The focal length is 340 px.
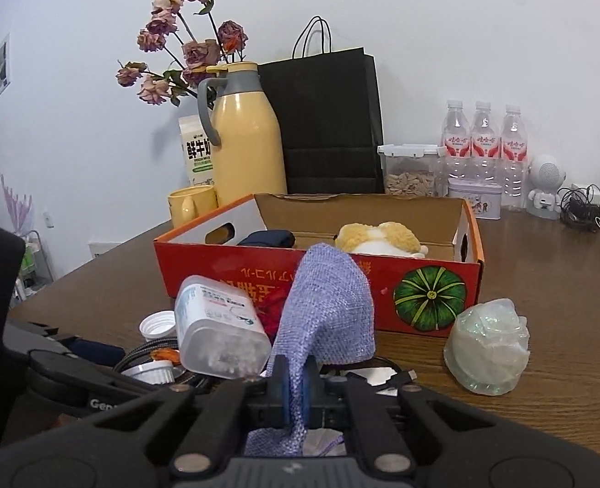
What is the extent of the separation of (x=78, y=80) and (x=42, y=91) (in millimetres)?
348

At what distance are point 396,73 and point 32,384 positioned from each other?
0.779 metres

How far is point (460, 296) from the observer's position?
0.239 metres

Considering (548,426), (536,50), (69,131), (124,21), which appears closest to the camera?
(548,426)

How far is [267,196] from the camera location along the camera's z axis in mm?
534

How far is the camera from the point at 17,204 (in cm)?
151.2

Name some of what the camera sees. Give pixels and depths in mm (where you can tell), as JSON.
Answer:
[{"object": "lilac woven fabric pouch", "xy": [325, 314], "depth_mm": 143}, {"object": "red cardboard box", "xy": [289, 272]}]

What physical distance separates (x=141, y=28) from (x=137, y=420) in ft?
3.870

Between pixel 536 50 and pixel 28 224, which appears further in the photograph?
pixel 28 224

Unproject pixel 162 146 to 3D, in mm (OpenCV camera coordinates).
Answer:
(-422, -309, 970)

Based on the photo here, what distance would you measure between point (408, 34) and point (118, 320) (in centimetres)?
75.3

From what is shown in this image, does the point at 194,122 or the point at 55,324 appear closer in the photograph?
the point at 55,324

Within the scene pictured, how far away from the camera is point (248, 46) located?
0.759 metres

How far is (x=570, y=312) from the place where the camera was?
0.869ft

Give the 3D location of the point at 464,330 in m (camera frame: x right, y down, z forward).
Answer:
(0.108, 0.054, 0.199)

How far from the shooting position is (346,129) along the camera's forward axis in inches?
25.20

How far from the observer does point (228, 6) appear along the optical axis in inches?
28.81

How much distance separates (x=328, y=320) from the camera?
0.143m
